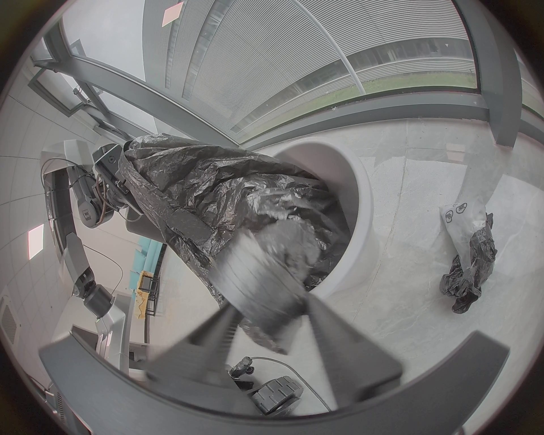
Compare the depth of point (x=350, y=264) and point (x=343, y=314); which is closer to the camera?
Answer: Point (x=350, y=264)
Tell me the distance from the viewpoint to point (x=184, y=165).
Answer: 0.132 m
Please estimate how far point (x=350, y=264) lies from point (x=347, y=174).
Answer: 0.114 m
Would you say point (x=347, y=174) lies more than 0.3 m from where the camera is? Return a boolean.
Answer: False
